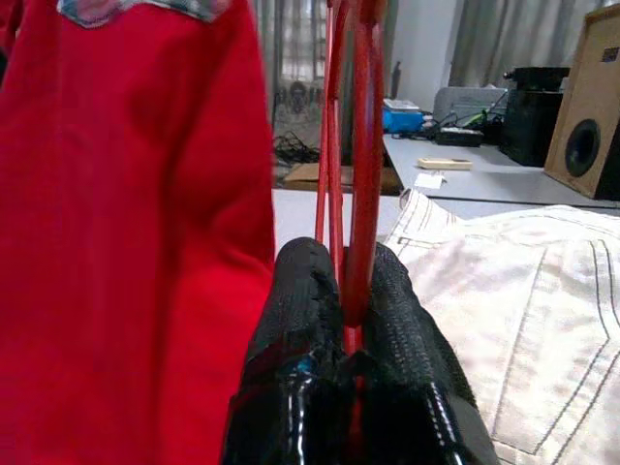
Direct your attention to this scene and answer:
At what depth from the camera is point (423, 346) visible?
61 mm

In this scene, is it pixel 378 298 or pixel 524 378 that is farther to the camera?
pixel 524 378

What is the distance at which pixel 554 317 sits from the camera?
0.202 metres

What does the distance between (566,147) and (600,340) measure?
2.671 feet

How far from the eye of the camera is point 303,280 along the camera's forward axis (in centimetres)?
7.1

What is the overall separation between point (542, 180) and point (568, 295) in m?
0.768

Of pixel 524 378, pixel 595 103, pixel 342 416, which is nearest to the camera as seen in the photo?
pixel 342 416

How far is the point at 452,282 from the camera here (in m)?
0.238

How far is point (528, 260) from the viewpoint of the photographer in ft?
0.750

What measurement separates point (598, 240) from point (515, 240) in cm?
4.4

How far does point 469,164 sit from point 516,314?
793mm

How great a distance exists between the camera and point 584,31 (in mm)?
836

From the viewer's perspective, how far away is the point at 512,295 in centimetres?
21.3

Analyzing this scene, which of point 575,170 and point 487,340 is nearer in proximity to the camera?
point 487,340

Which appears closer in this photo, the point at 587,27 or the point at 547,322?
the point at 547,322

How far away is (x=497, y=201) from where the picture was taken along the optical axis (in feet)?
2.397

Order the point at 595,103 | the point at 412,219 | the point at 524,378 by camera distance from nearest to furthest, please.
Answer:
the point at 524,378, the point at 412,219, the point at 595,103

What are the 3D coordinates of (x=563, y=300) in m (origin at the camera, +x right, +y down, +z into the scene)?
(0.132, 0.036, 0.207)

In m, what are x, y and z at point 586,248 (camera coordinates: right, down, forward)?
(0.155, 0.009, 0.223)

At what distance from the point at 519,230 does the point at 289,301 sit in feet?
0.873

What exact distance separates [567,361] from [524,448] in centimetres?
4.8

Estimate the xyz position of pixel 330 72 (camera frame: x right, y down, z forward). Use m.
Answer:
(0.008, -0.063, 0.158)

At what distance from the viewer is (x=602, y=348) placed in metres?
0.185
